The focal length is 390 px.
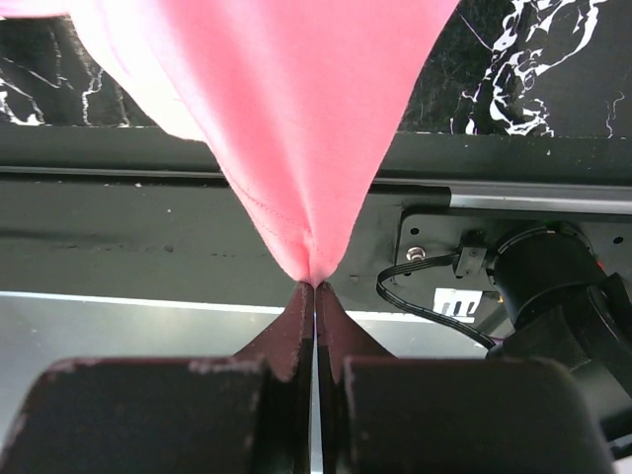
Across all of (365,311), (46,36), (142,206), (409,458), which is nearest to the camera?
(409,458)

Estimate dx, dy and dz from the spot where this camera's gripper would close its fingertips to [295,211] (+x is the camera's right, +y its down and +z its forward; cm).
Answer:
(-0.7, -3.0, -1.0)

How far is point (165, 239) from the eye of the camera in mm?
310

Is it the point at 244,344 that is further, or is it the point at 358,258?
the point at 244,344

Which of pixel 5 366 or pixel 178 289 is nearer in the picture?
pixel 178 289

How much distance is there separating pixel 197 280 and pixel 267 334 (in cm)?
25.6

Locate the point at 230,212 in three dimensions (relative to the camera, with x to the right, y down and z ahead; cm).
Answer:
(-6.7, -2.1, 29.0)

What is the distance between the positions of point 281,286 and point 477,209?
16.6 centimetres

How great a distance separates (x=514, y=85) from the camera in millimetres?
222

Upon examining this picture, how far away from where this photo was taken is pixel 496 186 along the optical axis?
0.888ft

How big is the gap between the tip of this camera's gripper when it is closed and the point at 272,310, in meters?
0.208

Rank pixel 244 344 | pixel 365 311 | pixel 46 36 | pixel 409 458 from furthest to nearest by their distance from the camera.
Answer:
pixel 244 344, pixel 365 311, pixel 46 36, pixel 409 458

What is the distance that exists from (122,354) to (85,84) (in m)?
0.286

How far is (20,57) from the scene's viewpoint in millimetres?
237

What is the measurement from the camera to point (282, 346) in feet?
0.286

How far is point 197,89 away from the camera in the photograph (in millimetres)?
123

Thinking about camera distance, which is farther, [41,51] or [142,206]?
[142,206]

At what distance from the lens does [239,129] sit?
12.9 cm

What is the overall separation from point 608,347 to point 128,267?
33.4 centimetres

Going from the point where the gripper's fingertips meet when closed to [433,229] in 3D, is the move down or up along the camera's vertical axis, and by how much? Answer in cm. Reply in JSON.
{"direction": "up", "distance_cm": 2.8}

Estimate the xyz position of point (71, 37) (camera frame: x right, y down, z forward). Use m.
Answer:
(-0.147, -0.121, 0.227)

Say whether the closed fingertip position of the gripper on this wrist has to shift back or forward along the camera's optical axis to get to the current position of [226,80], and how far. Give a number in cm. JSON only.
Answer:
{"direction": "back", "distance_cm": 2.6}

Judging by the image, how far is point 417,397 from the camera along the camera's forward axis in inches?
1.28

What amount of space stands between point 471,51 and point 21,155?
1.025 feet

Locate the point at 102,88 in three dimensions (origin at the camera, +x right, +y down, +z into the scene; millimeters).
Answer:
(-139, -97, 244)

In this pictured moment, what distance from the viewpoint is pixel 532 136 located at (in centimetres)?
23.9
